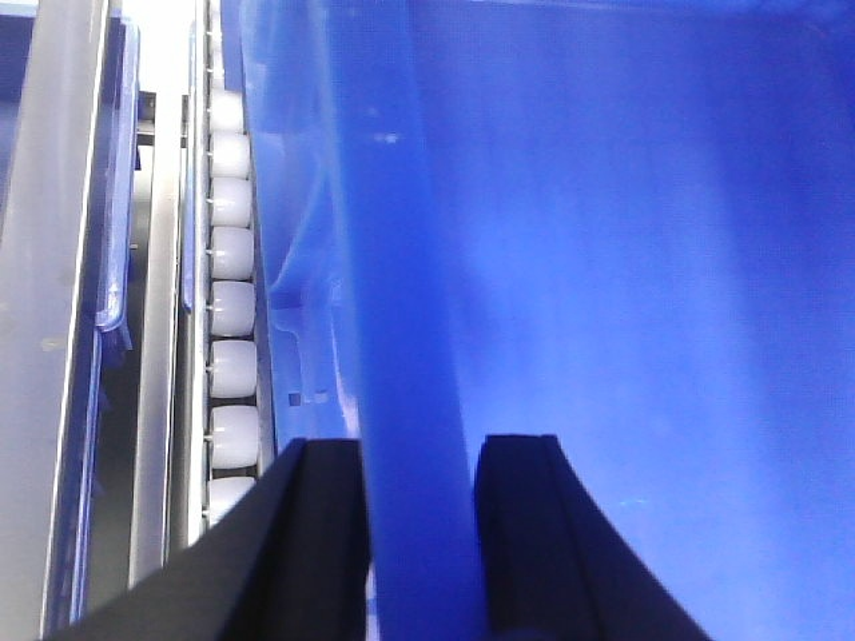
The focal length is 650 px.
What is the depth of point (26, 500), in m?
0.244
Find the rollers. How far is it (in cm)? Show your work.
Position in the image: (230, 307)
Edges: (232, 282), (232, 337)
Size in the image = 337 - 282 = 55 px
True size ~ 3.0 cm
Depth = focal length * true size / size in the image = 650 * 3.0 / 55 = 35.5 cm
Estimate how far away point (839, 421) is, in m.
0.312
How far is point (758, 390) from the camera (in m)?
0.297
